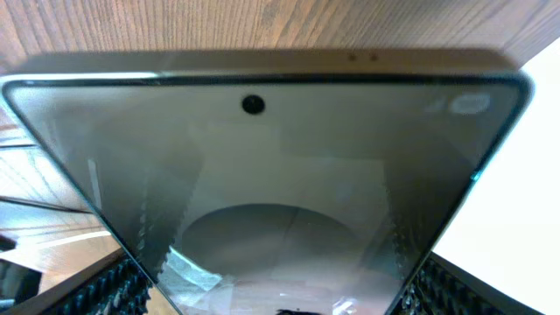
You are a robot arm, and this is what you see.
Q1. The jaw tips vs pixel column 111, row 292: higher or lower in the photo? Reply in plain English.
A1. The jaw tips are higher in the photo.

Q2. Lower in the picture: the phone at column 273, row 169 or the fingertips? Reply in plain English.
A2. In the picture, the fingertips appear lower than the phone at column 273, row 169.

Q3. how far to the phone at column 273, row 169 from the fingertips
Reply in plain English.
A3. The separation between the fingertips and the phone at column 273, row 169 measures 1.9 in.

